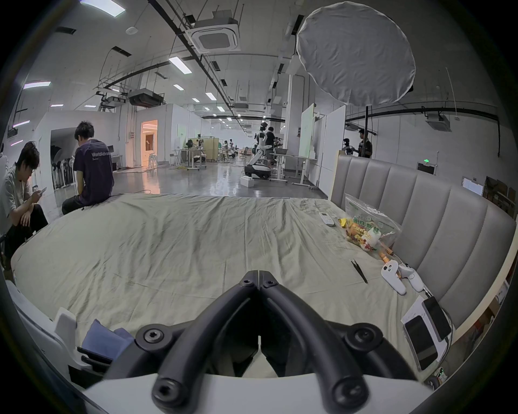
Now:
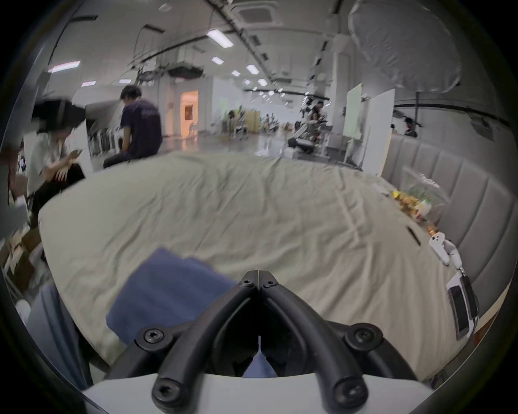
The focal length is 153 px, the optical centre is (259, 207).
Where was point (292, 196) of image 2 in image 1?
[220, 252]
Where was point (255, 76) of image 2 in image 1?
[214, 102]
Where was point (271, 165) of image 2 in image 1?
[210, 210]
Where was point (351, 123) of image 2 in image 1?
[305, 144]
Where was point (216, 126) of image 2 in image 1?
[175, 155]
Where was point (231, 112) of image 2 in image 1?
[190, 141]
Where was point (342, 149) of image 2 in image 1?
[299, 169]
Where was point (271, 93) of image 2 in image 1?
[230, 119]
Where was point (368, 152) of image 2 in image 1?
[323, 170]
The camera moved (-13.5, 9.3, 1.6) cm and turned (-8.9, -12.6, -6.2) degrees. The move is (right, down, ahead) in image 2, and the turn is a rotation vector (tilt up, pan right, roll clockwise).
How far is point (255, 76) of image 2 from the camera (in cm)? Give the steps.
Match in image 1: (214, 102)
Lens distortion: too large to triangulate
Estimated depth ≈ 548.5 cm
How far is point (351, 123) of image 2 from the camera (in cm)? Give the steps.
Match in image 1: (305, 144)
Lens distortion: too large to triangulate
Estimated depth ≈ 311.5 cm
